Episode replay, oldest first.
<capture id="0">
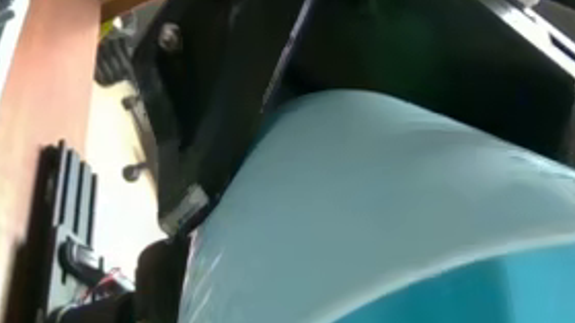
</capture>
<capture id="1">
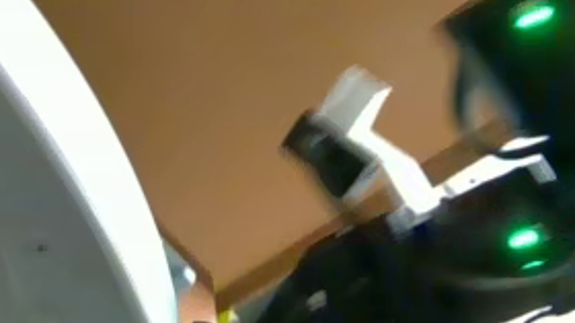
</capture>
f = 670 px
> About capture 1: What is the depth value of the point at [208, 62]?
70.7 centimeters
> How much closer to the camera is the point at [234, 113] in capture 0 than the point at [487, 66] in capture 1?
15.1 centimeters
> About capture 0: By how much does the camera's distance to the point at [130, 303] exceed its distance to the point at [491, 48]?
29.5 centimeters
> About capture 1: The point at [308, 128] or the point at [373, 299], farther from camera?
the point at [308, 128]
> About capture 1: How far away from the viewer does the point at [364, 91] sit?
31.4 centimeters
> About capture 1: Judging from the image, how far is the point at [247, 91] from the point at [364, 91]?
42.9 centimeters
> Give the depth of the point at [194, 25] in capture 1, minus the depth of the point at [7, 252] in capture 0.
18.7 centimeters
